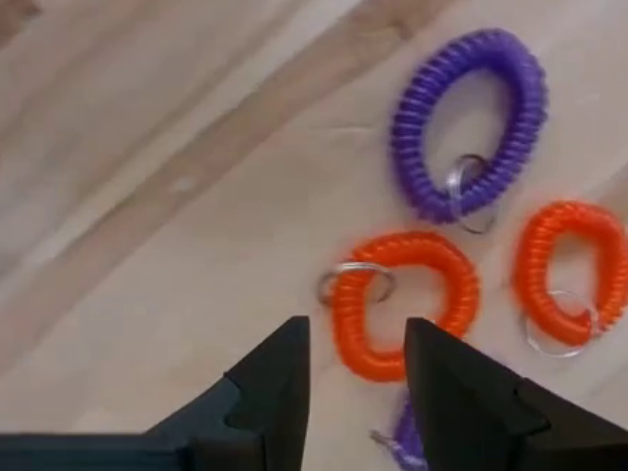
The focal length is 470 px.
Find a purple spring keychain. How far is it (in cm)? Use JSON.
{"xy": [490, 49], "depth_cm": 13.7}
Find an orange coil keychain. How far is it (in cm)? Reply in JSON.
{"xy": [573, 218], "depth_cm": 16.6}
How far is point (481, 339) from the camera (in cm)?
18.5
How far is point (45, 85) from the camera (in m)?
0.117
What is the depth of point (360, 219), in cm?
15.3
